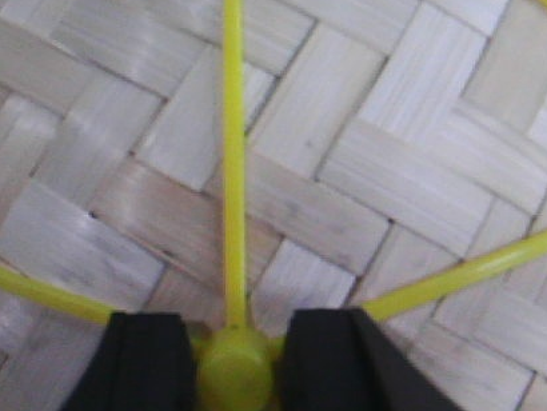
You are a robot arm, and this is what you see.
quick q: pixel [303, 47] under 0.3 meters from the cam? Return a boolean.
True
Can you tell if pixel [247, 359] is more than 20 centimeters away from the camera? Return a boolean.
False
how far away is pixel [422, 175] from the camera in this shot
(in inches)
5 inches from the camera.
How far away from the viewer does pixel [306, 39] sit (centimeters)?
14 centimeters.
